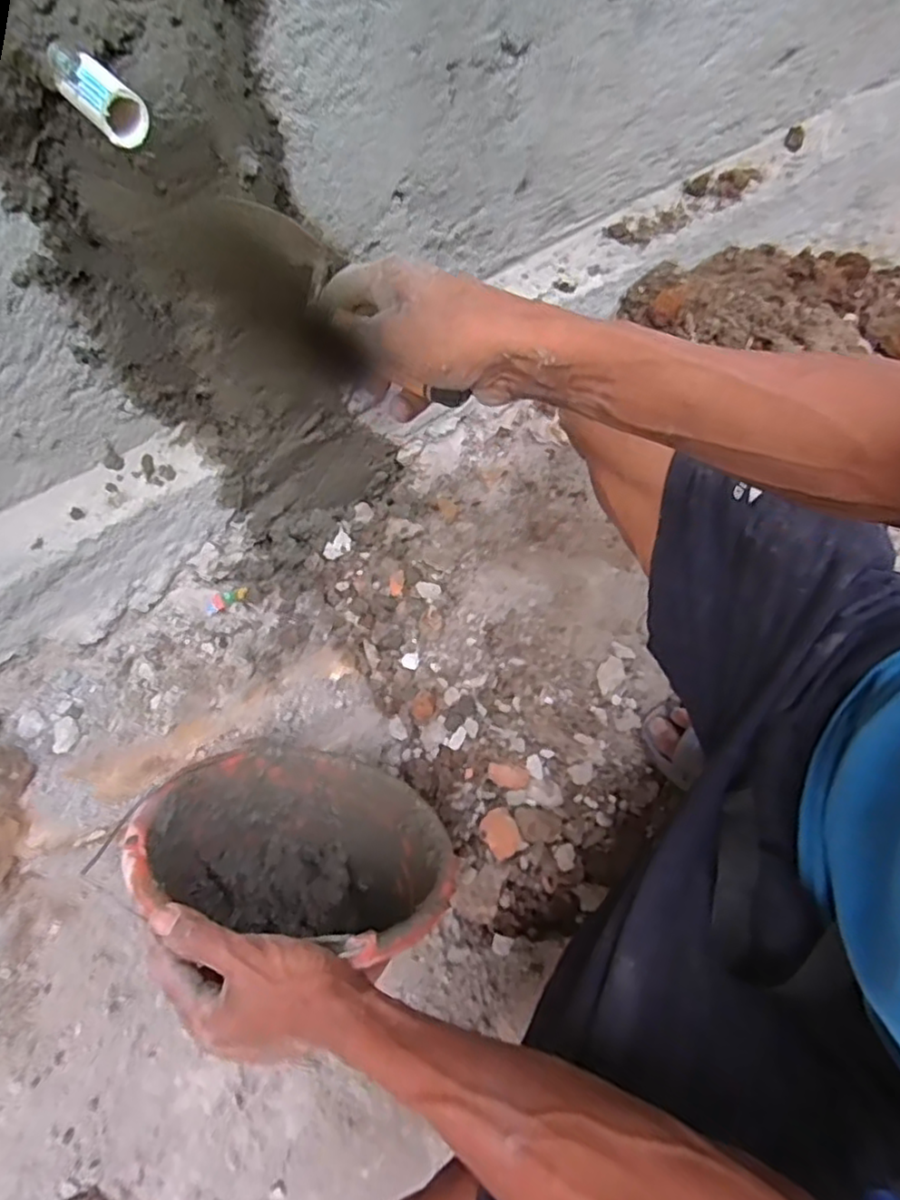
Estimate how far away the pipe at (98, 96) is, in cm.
35.1
